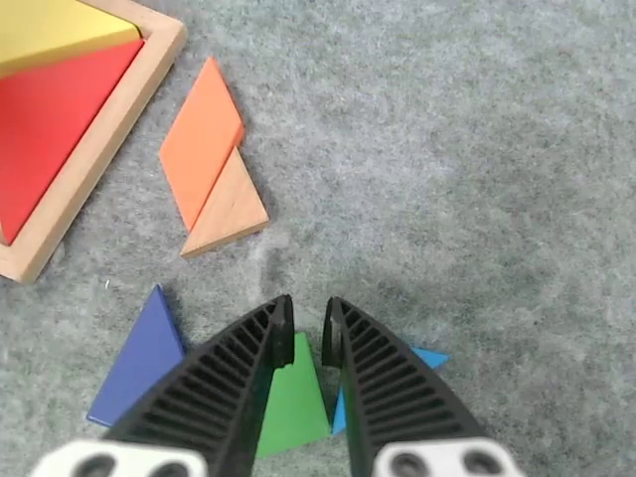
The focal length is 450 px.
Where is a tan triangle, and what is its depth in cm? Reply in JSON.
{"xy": [230, 213], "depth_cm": 17.6}
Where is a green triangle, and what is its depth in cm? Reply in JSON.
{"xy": [293, 402], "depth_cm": 15.8}
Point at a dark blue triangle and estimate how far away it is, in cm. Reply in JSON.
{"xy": [140, 363], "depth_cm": 15.8}
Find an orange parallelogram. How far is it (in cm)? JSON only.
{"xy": [201, 139], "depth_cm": 18.4}
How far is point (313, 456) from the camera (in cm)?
15.9
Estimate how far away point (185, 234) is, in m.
0.181
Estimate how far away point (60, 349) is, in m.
0.167
